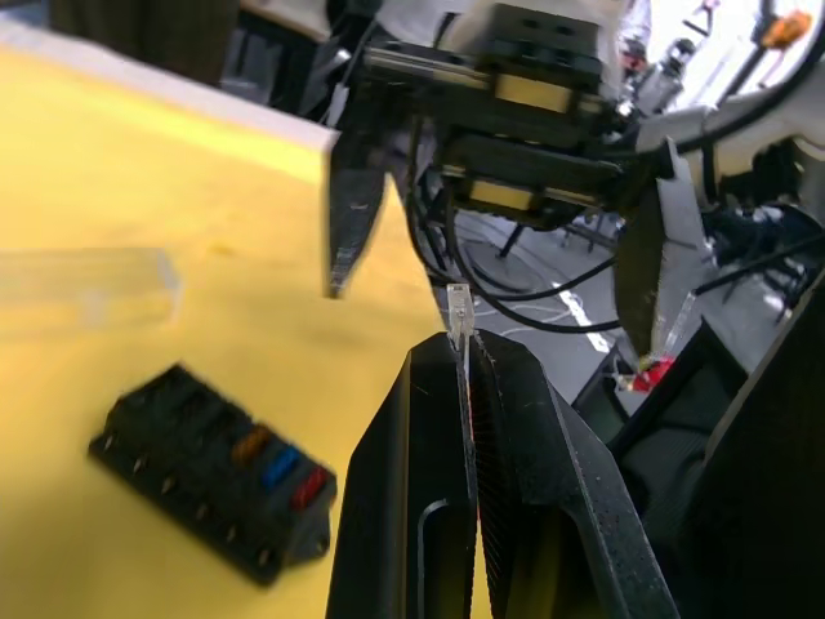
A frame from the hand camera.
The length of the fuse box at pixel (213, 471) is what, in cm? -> Physically, the fuse box at pixel (213, 471) is about 9.9 cm in length.
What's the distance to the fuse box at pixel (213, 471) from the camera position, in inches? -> The fuse box at pixel (213, 471) sits 7.2 in from the camera.
